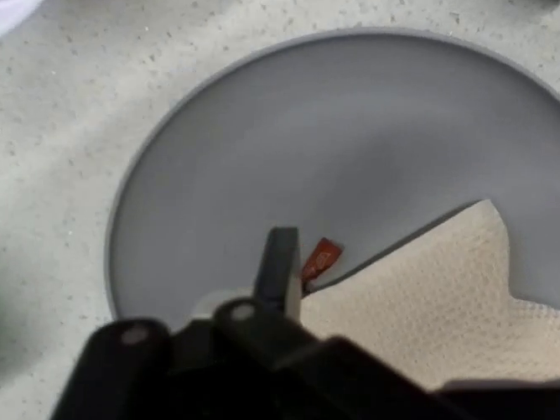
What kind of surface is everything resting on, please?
A pale speckled countertop
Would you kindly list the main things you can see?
Plate, cloth, small reddish-brown item, black gripper
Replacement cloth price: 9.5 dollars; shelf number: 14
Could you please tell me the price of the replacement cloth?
The replacement cloth costs 9.5 dollars.
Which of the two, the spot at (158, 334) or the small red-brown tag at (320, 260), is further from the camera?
The small red-brown tag at (320, 260).
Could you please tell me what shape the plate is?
The plate is round.
